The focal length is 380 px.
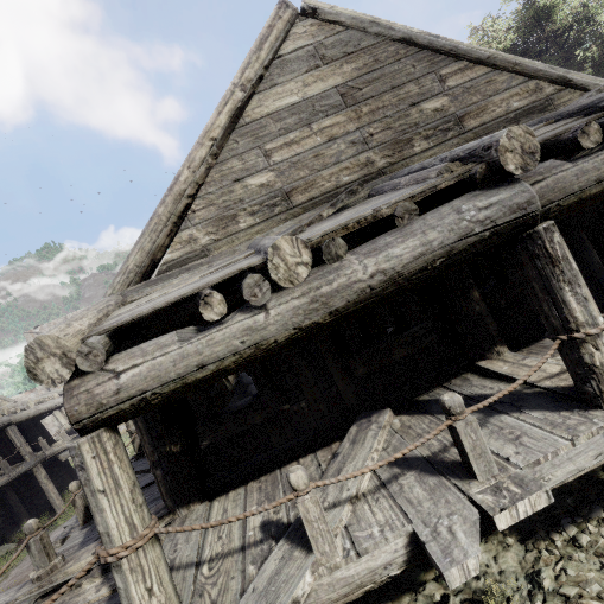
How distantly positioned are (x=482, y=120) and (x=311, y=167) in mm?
2851

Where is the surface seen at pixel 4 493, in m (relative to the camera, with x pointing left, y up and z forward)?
(13.43, -8.62, 16.06)

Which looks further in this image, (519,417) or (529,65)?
(529,65)

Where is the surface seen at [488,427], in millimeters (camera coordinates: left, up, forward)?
(-1967, -1344, 3993)

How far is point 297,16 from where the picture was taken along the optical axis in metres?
6.05

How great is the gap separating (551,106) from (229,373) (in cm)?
674

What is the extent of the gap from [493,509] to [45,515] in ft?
72.1

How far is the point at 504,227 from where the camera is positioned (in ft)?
11.5

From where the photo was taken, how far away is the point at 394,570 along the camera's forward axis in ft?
9.75

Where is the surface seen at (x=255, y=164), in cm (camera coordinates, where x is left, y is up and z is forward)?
(72, 208, 596)

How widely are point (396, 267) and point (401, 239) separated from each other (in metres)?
0.29

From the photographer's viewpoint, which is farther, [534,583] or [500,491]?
[534,583]

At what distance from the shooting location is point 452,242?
3.49m

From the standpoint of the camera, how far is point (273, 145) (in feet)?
19.7

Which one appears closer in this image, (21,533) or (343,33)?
(343,33)

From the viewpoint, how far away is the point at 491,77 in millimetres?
6396

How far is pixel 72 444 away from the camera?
3.08 m

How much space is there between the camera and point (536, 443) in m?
3.43

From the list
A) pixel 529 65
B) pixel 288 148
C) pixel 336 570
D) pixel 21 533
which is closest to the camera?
pixel 336 570

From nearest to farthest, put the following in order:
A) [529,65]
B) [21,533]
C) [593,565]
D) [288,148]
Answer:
1. [593,565]
2. [288,148]
3. [529,65]
4. [21,533]

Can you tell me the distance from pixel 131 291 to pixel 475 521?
485 cm

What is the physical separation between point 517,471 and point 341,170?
4704 millimetres

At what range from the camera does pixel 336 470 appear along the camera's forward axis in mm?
4161
